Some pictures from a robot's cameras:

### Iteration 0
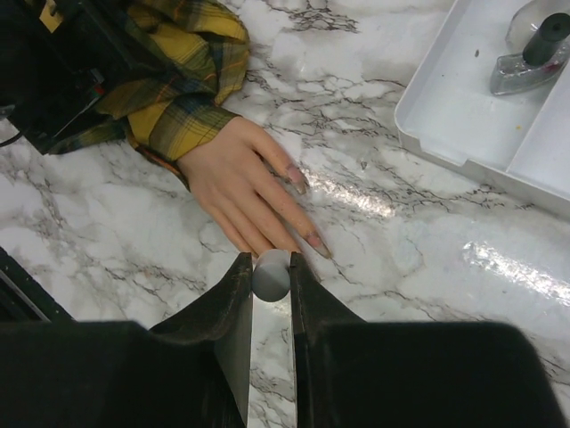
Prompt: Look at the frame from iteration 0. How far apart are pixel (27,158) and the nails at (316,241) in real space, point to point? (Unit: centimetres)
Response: 39.6


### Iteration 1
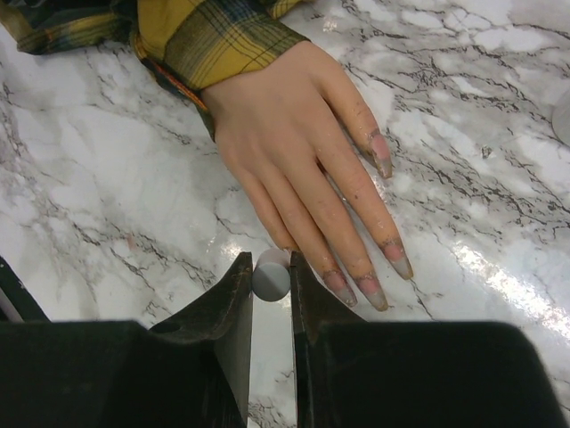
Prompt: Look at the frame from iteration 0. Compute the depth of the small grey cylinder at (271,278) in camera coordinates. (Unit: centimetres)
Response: 12.6


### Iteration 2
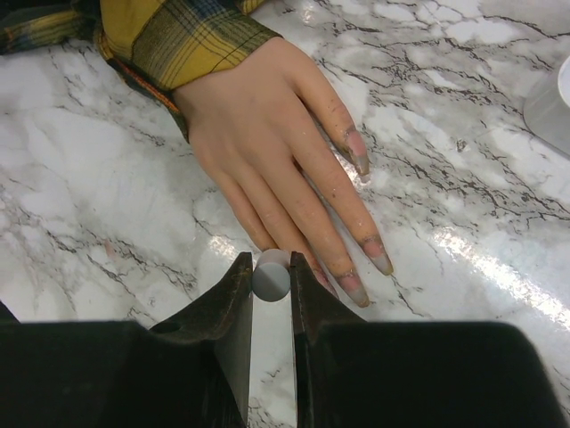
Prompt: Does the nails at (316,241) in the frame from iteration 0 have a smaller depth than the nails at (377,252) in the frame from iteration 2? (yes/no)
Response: No

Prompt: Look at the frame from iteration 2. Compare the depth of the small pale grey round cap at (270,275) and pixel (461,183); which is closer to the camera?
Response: small pale grey round cap at (270,275)

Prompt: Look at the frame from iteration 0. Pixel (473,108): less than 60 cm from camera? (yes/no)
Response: Yes

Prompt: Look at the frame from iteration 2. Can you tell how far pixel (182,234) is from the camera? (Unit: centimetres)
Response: 22.6

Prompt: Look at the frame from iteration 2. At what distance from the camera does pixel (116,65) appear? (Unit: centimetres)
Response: 18.8

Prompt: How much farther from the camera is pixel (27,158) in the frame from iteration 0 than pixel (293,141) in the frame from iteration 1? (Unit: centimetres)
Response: 24.9

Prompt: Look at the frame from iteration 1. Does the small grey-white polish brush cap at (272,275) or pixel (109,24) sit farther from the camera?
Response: pixel (109,24)

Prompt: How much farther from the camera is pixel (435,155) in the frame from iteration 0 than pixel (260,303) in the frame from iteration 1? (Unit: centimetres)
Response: 3.4

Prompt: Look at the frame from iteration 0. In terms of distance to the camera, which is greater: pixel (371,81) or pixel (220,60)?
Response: pixel (220,60)

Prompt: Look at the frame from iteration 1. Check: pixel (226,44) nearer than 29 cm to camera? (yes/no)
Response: Yes

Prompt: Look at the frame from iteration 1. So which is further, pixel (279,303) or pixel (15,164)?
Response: pixel (15,164)

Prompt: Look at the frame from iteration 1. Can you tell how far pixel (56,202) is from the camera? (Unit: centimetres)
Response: 26.9

